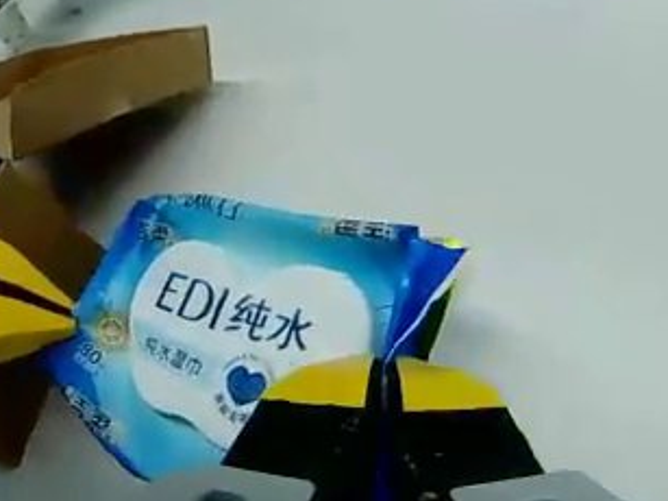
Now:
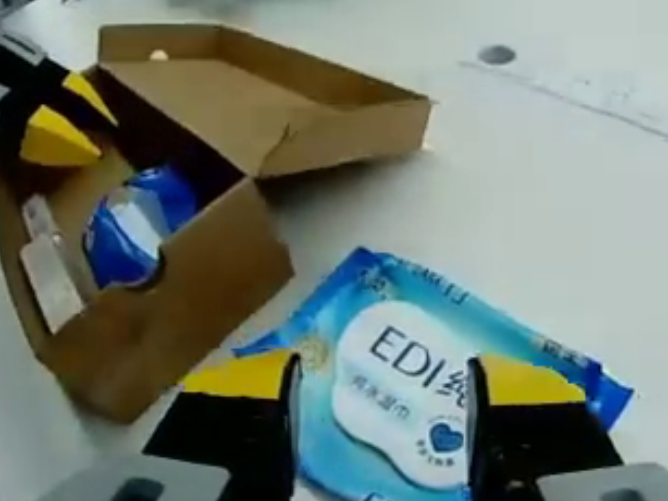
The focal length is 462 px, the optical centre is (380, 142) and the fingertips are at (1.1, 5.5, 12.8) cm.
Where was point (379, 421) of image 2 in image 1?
[176, 384]
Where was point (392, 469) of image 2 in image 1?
[199, 436]
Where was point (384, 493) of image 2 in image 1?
[201, 470]
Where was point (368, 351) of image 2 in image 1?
[155, 307]
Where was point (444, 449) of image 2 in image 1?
[246, 401]
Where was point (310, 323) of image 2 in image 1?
[103, 298]
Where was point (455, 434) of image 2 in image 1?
[254, 377]
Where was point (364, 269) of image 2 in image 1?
[143, 221]
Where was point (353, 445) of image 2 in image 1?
[162, 419]
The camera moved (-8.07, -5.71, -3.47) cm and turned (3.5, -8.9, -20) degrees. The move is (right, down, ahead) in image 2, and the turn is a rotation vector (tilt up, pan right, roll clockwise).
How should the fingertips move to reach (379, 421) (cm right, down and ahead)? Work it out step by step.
In image 1: (176, 384)
Lens distortion: too large to triangulate
Depth by eye ≈ 18.4 cm
Right of the camera ≈ 0.0 cm
Down from the camera ≈ 12.8 cm
From the fingertips = (right, down, depth) - fingertips = (0.0, 12.8, 18.4) - (1.1, 5.5, 12.8) = (-1.1, 7.3, 5.6) cm
Between the fingers? no
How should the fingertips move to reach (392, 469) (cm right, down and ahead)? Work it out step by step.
In image 1: (199, 436)
Lens distortion: too large to triangulate
Depth by eye ≈ 16.8 cm
Right of the camera ≈ 0.6 cm
Down from the camera ≈ 14.6 cm
From the fingertips = (right, down, depth) - fingertips = (0.6, 14.6, 16.8) - (1.1, 5.5, 12.8) = (-0.5, 9.1, 4.0) cm
Between the fingers? no
